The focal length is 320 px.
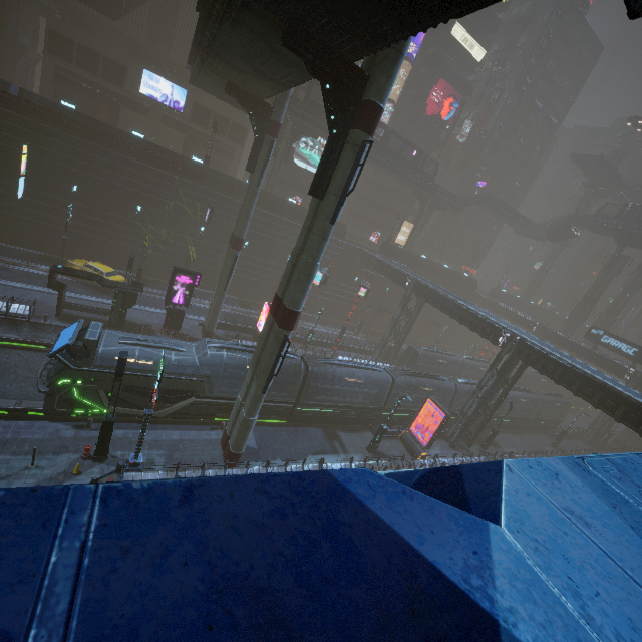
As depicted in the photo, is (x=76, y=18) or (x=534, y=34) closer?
(x=76, y=18)

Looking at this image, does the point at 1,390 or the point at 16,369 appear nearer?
the point at 1,390

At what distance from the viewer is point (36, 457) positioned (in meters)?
14.7

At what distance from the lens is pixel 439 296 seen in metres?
33.3

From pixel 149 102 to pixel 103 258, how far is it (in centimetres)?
2299

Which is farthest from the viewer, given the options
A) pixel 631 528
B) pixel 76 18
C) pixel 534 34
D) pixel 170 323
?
pixel 534 34

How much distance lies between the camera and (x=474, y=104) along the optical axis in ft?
206

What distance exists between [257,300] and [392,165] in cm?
2656

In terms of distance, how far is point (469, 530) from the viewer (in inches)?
44.9

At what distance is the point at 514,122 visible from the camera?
60.9m

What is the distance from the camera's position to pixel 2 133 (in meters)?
28.2

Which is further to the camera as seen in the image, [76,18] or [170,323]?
[76,18]

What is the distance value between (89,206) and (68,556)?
138 feet

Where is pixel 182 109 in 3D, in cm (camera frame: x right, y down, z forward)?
(-1906, -2896, 4403)

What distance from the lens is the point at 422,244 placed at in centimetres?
6725

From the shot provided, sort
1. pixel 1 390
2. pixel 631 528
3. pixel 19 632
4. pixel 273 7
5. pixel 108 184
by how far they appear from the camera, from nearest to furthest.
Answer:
pixel 19 632
pixel 631 528
pixel 273 7
pixel 1 390
pixel 108 184

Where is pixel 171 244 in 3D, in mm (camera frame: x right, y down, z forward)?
(-17490, -8950, 37438)

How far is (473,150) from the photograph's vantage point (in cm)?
6062

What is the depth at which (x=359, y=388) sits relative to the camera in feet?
85.0

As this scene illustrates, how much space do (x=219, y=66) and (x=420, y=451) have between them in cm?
3052

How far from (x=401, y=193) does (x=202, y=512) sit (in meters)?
65.4

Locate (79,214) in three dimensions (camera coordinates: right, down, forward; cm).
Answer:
(-2473, -1095, 3291)

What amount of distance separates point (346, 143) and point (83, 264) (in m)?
29.1
